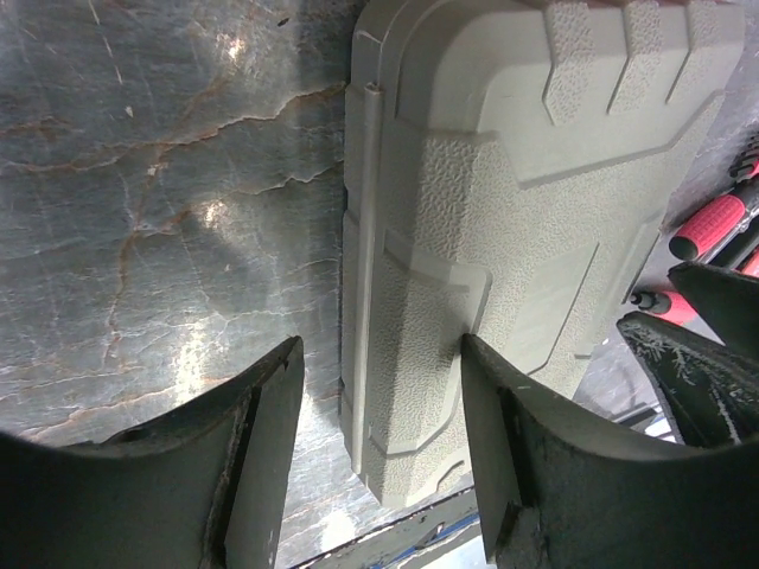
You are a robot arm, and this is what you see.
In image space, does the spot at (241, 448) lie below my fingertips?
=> Yes.
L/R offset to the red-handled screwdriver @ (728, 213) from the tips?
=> From here, 22.7cm to the right.
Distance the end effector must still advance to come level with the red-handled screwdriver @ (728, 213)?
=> Around 14.9cm to go.
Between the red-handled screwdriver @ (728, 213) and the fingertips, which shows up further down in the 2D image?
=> The fingertips are further down in the 2D image.
